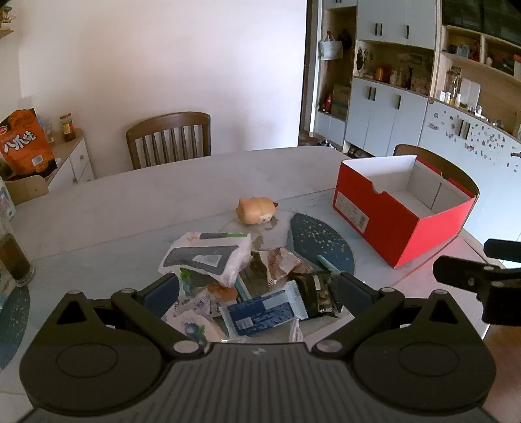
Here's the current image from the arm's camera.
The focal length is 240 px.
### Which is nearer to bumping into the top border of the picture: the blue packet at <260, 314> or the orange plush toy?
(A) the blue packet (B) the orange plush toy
B

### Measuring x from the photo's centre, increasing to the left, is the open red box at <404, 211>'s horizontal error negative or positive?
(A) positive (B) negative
B

